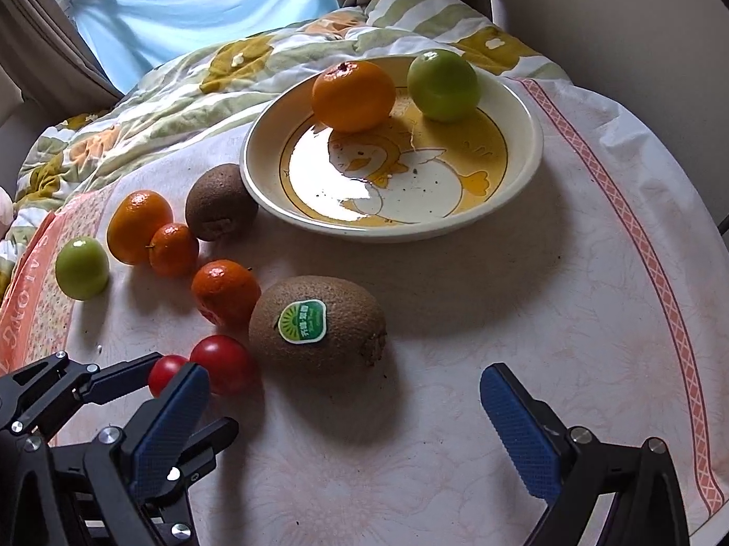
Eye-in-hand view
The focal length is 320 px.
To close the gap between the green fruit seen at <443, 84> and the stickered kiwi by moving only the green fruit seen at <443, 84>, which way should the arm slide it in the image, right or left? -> Left.
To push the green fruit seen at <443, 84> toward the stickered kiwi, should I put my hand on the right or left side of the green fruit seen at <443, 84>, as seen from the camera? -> Right.
